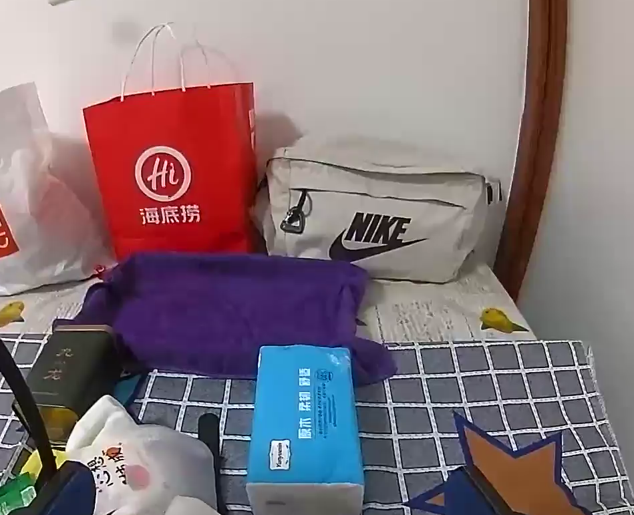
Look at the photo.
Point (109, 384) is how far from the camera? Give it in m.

approximately 0.377m

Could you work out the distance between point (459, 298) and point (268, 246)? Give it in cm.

approximately 30.3cm

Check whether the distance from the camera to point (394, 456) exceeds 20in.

no

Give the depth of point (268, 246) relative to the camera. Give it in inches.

approximately 25.2in

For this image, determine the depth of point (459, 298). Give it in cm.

approximately 59.1cm

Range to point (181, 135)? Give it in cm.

approximately 53.2cm

